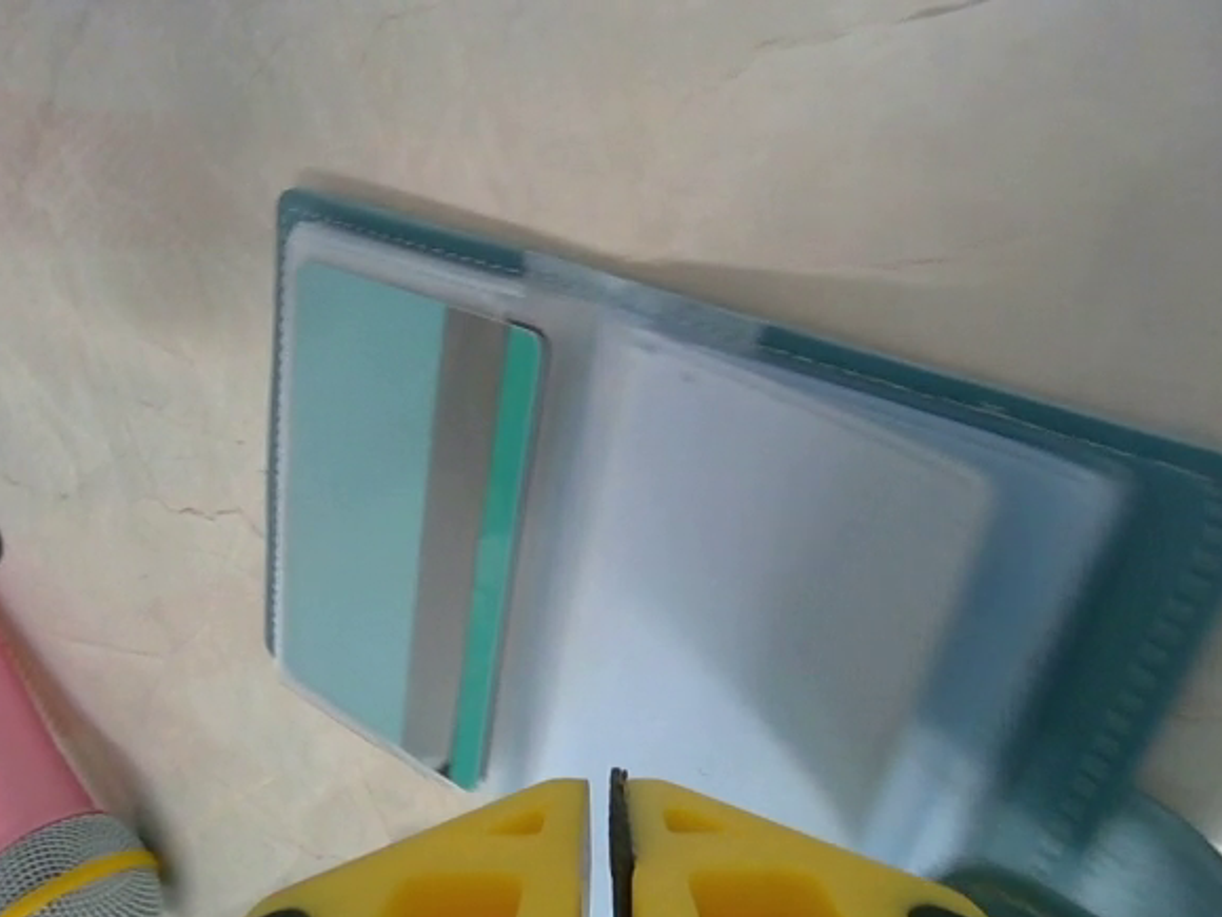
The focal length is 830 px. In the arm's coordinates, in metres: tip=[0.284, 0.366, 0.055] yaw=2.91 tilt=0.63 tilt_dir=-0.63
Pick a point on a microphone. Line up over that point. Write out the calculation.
Microphone: at (64, 894)
Spot straight below the gripper: (730, 708)
Gap right in the image ≈ -0.202 m
Gap up in the image ≈ -0.106 m
Image right, in the arm's axes = (cos(yaw), sin(yaw)) = (cos(2.91), sin(2.91)) = (-0.973, 0.230)
Image up, in the arm's axes = (-sin(yaw), cos(yaw)) = (-0.230, -0.973)
Move = gap right × image right + gap up × image up = -0.202 × (-0.973, 0.230) + (-0.106) × (-0.230, -0.973) = (0.221, 0.057) m
Target = tip + move = (0.284, 0.366) + (0.221, 0.057) = (0.505, 0.423) m
Distance to move = √(0.221² + 0.057²) = 0.228 m
Lined up already (within 0.02 m)? 0.228 ≥ 0.02, so no
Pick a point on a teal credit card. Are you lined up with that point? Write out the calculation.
Teal credit card: at (405, 391)
Spot straight below the gripper: (730, 708)
Gap right in the image ≈ -0.060 m
Gap up in the image ≈ 0.043 m
Image right, in the arm's axes = (cos(yaw), sin(yaw)) = (cos(2.91), sin(2.91)) = (-0.973, 0.230)
Image up, in the arm's axes = (-sin(yaw), cos(yaw)) = (-0.230, -0.973)
Move = gap right × image right + gap up × image up = -0.060 × (-0.973, 0.230) + 0.043 × (-0.230, -0.973) = (0.048, -0.056) m
Target = tip + move = (0.284, 0.366) + (0.048, -0.056) = (0.332, 0.310) m
Distance to move = √(0.048² + (-0.056)²) = 0.074 m
Lined up (within 0.02 m)? 0.074 ≥ 0.02, so no
